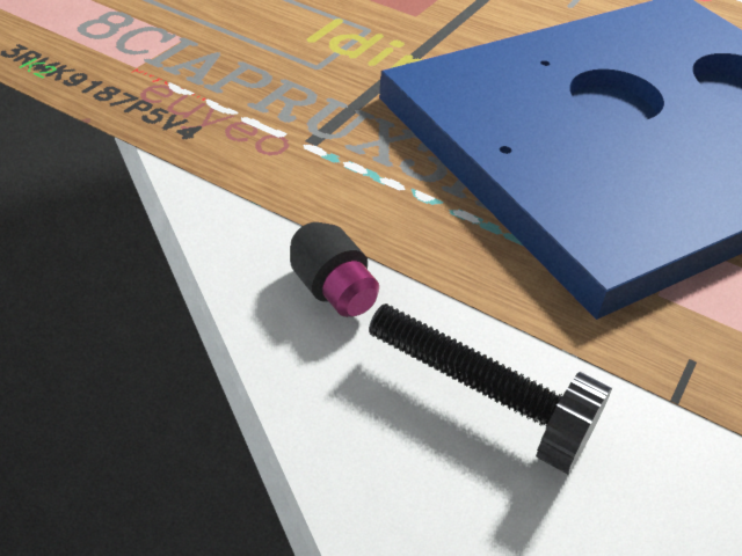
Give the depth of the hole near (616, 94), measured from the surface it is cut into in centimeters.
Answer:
0.9
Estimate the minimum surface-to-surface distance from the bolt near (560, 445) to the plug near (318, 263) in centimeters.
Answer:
0.9
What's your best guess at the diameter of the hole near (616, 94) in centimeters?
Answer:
4.2
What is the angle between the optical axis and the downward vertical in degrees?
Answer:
44
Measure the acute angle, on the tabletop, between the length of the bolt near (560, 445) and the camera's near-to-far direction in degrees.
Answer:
59
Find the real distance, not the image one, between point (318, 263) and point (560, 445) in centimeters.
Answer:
9.9
